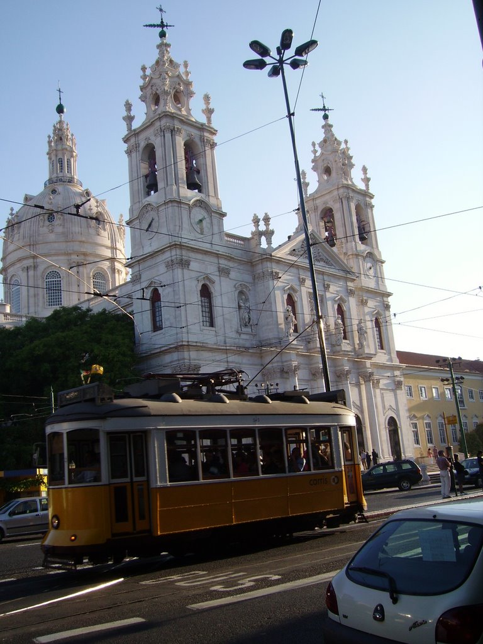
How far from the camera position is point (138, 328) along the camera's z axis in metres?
38.5

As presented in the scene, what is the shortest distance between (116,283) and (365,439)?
28.4 metres

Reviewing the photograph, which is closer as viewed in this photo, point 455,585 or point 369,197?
point 455,585

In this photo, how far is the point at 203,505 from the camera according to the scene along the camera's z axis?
11.4m

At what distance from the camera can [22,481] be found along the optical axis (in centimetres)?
2944

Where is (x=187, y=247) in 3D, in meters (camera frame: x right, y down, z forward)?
(-3.08, -4.26, 37.22)

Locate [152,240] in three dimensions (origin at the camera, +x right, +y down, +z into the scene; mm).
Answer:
(-5261, -4815, 38469)

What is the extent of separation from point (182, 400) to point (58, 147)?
211 feet

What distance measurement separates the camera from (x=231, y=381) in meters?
14.4

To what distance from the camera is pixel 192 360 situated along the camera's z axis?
35562 mm

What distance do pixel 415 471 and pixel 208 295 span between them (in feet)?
52.7

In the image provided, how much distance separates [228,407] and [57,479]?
3.26 m

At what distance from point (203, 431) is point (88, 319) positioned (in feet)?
90.0

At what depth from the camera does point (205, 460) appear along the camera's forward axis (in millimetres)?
11617

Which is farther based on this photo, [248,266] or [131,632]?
[248,266]

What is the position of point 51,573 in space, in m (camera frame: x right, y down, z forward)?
(-3.48, 4.59, 11.89)

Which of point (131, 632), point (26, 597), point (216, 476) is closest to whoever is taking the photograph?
point (131, 632)

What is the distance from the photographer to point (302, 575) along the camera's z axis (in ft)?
29.0

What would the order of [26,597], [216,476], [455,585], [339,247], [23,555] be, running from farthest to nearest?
[339,247] > [23,555] > [216,476] > [26,597] > [455,585]

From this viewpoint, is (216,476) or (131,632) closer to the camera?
(131,632)

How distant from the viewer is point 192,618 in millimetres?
6910

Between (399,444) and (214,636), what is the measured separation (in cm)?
4404

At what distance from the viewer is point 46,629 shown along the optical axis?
697 centimetres
